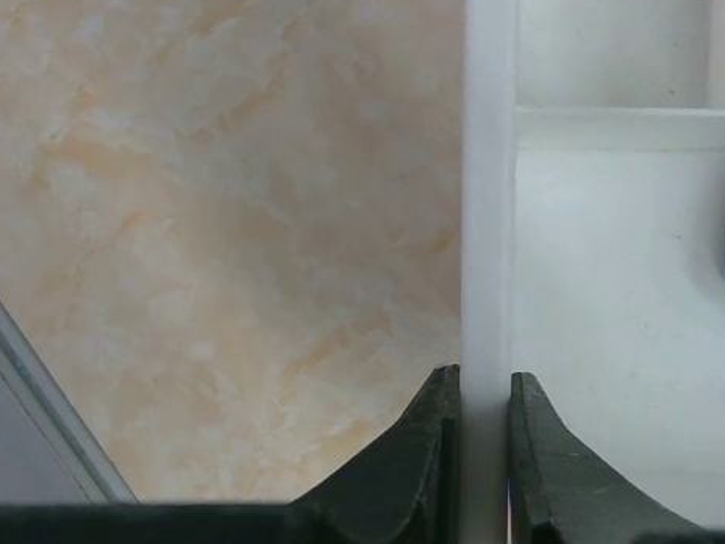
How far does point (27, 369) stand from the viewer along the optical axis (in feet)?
1.648

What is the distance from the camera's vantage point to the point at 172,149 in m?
0.416

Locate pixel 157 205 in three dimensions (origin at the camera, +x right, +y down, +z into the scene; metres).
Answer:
(-0.116, -0.038, 0.421)

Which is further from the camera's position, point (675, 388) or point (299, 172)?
point (299, 172)

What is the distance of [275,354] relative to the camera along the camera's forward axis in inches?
16.25

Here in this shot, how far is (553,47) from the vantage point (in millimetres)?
179

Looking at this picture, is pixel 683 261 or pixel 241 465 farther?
pixel 241 465

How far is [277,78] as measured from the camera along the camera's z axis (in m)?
0.400

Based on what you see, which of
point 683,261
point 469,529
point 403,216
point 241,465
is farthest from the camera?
point 241,465

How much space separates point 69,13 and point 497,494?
1.313 feet

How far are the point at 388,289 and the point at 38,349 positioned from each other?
0.712ft

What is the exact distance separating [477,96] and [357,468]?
0.073 m

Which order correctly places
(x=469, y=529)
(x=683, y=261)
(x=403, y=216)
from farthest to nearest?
(x=403, y=216) > (x=683, y=261) > (x=469, y=529)

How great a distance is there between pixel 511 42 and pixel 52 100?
0.370 m

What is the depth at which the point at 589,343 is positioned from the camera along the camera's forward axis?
0.179 metres

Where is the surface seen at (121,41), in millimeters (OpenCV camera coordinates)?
(-134, -130, 418)

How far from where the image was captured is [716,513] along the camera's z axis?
0.167 metres

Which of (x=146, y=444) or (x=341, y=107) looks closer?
(x=341, y=107)

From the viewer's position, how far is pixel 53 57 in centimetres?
42.7

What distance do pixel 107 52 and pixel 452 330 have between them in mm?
253

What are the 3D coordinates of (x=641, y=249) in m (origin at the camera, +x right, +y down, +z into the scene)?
(0.076, -0.006, 0.174)

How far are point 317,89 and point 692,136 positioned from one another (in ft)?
0.867

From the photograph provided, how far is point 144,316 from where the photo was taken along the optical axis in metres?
0.428
